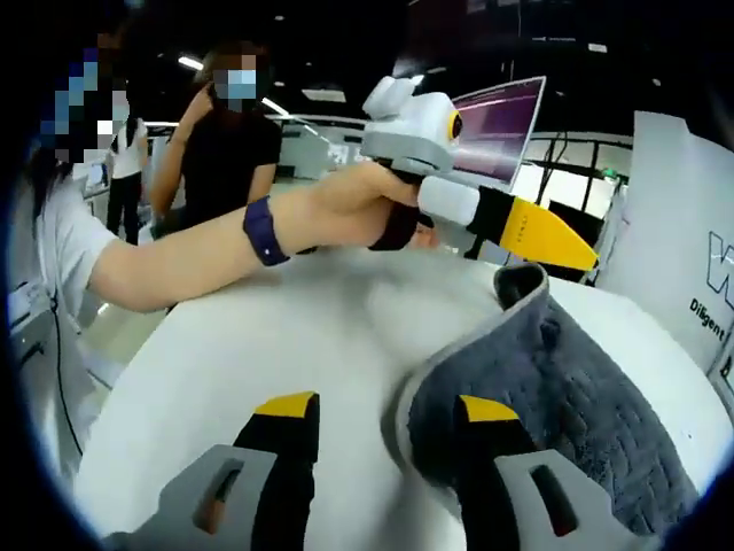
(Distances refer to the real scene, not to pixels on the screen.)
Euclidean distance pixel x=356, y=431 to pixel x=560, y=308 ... 22.3 cm
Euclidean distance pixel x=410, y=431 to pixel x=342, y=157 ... 676.0 cm
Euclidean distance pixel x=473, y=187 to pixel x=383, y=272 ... 20.0 cm
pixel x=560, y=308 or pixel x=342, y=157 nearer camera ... pixel x=560, y=308
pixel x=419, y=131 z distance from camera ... 14.6 cm
